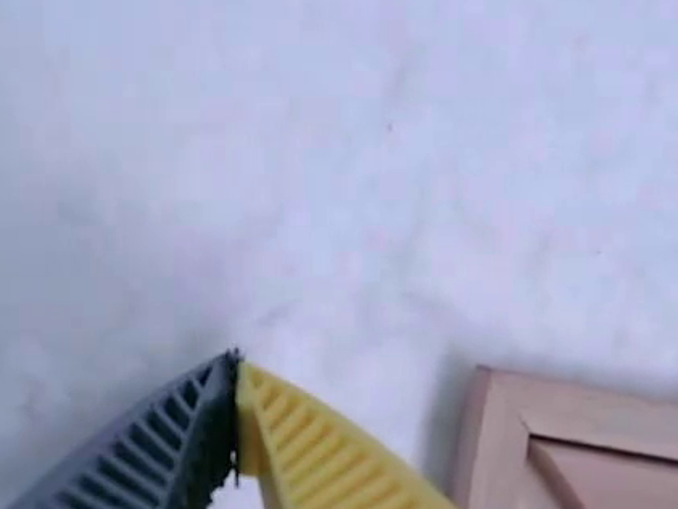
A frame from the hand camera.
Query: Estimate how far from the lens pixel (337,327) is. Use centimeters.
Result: About 12.4 centimeters from the camera.
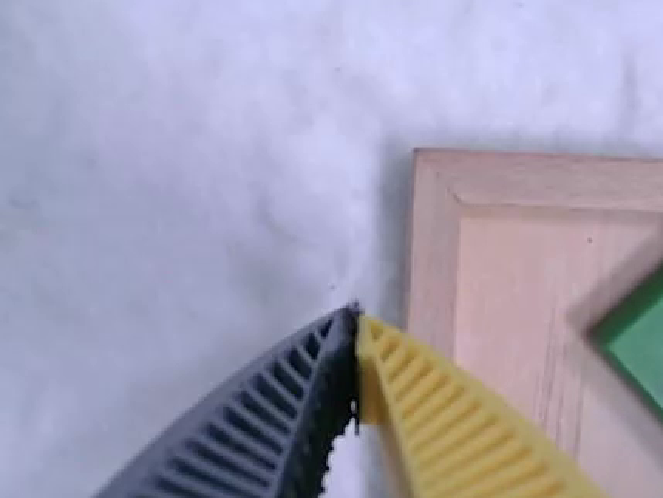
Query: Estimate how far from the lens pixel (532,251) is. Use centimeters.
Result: About 11.9 centimeters from the camera.
